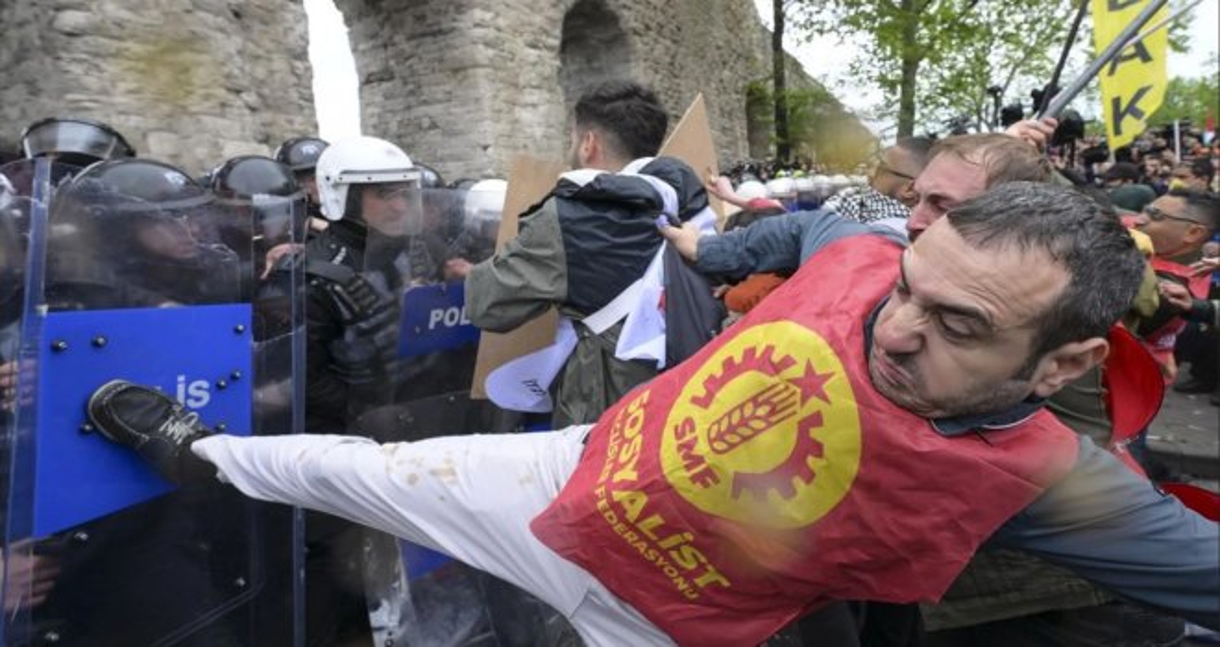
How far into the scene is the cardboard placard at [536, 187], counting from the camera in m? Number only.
2.30
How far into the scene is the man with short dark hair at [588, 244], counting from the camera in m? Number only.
2.06
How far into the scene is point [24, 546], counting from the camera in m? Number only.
1.45
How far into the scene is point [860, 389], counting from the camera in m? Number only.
1.26
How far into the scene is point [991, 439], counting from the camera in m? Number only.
1.24
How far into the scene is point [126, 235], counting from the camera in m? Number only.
1.64
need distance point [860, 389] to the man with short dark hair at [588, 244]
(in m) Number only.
0.93
